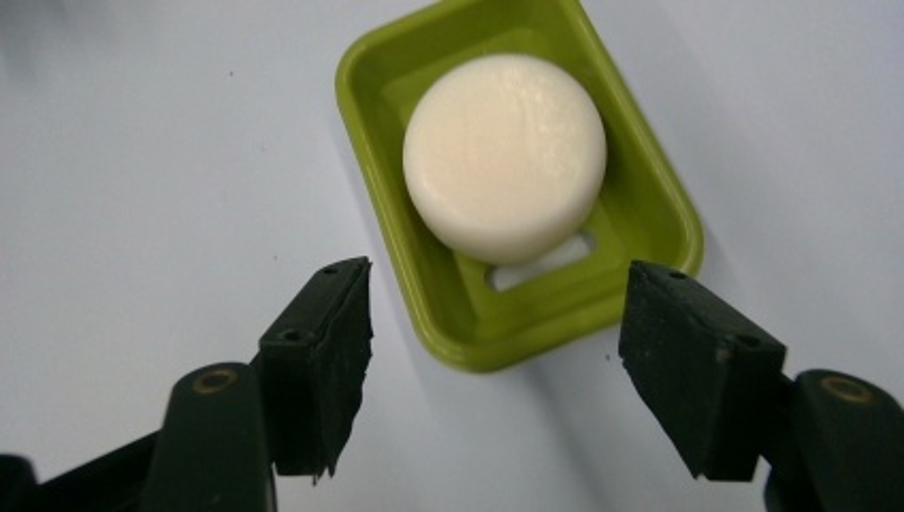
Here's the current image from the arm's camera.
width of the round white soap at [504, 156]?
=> about 6.2 cm
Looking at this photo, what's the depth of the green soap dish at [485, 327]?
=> about 16.1 cm
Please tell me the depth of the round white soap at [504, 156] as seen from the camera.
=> about 14.1 cm
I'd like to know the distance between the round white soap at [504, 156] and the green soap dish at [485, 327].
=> about 5.8 cm
